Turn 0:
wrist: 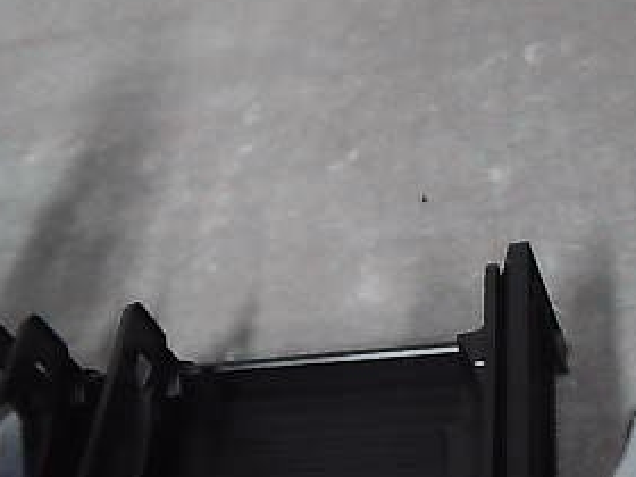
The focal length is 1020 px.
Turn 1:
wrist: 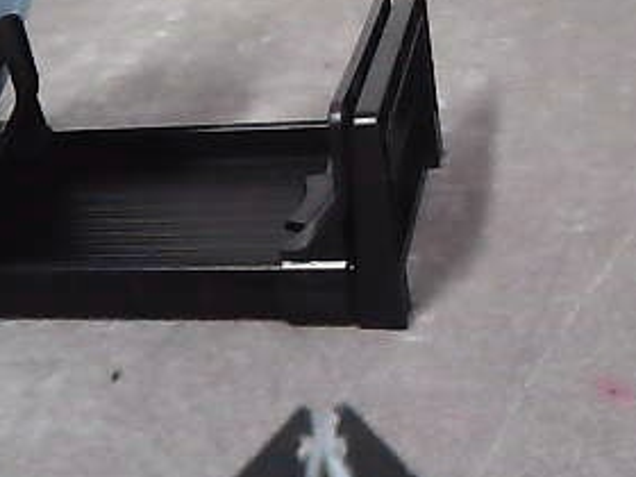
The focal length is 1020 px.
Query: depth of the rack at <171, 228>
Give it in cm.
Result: ~40.4 cm
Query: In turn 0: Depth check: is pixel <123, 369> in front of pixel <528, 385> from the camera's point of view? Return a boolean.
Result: false
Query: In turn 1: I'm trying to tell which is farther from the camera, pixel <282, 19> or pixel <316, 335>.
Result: pixel <282, 19>
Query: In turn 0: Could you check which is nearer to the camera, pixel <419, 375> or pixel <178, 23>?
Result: pixel <419, 375>
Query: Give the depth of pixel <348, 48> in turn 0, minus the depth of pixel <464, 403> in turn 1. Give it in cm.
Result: 30.9 cm
